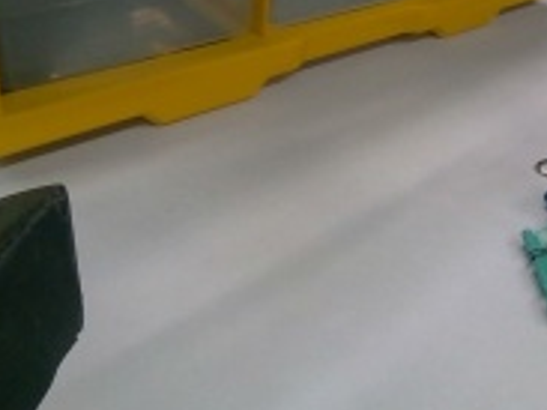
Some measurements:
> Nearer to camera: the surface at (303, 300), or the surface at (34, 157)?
surface at (303, 300)
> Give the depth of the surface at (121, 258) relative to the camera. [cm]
21.6
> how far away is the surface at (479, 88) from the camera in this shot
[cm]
33.1
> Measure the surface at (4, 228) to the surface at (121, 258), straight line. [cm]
13.7
